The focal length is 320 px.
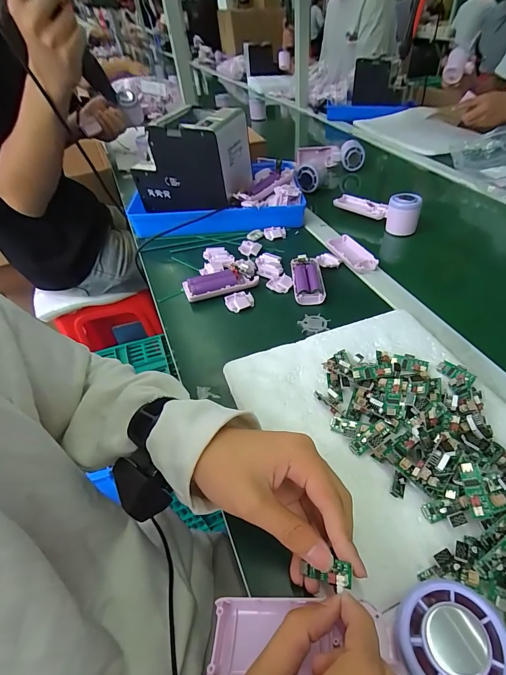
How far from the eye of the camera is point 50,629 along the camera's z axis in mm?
187

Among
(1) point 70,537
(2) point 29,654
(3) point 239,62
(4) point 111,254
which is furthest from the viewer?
(3) point 239,62

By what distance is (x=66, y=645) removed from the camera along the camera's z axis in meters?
0.190

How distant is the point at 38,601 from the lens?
0.187 m

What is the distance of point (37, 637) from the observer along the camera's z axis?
7.22 inches

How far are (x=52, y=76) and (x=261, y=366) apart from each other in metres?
0.557

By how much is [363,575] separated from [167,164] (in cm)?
65.3

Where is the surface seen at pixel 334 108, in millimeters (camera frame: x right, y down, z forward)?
(304, -770, 1230)

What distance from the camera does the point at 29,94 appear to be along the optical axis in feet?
2.027

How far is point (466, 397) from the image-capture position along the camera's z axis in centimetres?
27.7

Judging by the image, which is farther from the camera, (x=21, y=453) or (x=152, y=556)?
(x=152, y=556)

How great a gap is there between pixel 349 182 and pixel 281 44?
4.059ft

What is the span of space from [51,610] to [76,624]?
2.3 centimetres

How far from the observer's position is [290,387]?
0.339 metres

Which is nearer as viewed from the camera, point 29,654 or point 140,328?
point 29,654

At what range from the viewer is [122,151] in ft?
3.141

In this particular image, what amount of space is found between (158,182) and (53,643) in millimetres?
642

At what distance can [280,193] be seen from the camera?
2.074 ft

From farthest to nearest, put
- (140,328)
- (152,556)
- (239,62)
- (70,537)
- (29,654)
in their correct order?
(239,62) → (140,328) → (152,556) → (70,537) → (29,654)

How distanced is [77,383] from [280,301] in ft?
0.905

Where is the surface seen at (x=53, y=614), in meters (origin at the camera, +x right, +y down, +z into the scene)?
(-0.119, 0.169, 0.190)

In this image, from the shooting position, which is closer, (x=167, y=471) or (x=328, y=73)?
(x=167, y=471)

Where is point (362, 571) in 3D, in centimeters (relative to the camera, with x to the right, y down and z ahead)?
(6.9, 14.8, 17.3)
